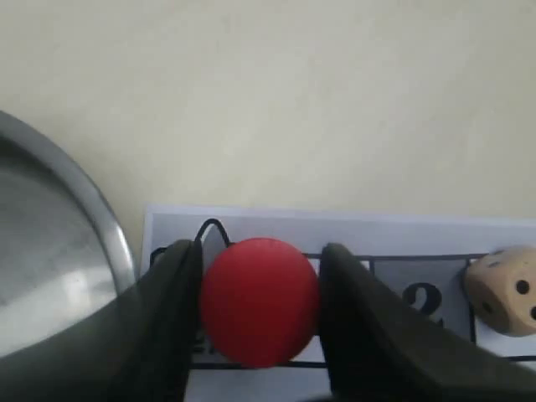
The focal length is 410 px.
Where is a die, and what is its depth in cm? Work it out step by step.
Position in the image: (499, 282)
Opposite edges: (499, 251), (499, 332)
Size in pixels = 332 - 251 = 81 px
True size ~ 3.4 cm
Depth = focal length * true size / size in pixels = 410 * 3.4 / 81 = 17.2 cm
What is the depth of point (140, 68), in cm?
19.7
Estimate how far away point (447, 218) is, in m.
0.195
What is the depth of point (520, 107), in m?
0.208
